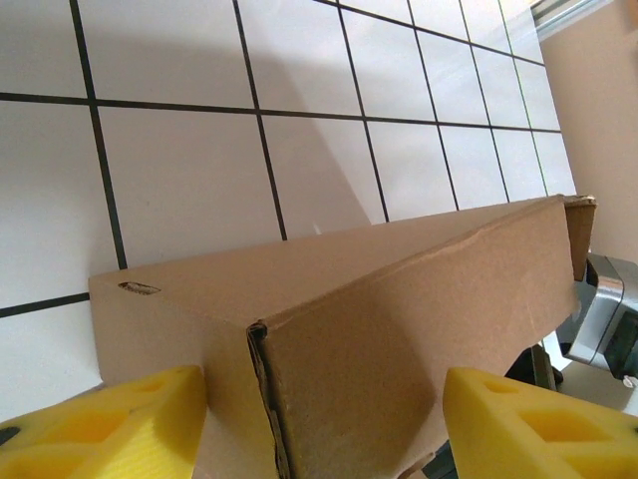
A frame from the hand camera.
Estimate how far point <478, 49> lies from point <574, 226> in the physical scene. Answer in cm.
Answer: 38.4 centimetres
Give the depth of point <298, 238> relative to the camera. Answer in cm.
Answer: 26.8 centimetres
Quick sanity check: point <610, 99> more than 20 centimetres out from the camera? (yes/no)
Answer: yes
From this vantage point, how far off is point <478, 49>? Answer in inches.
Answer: 18.1 inches
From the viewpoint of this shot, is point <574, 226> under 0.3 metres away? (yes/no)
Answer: yes
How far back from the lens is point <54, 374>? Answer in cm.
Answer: 17.8 centimetres
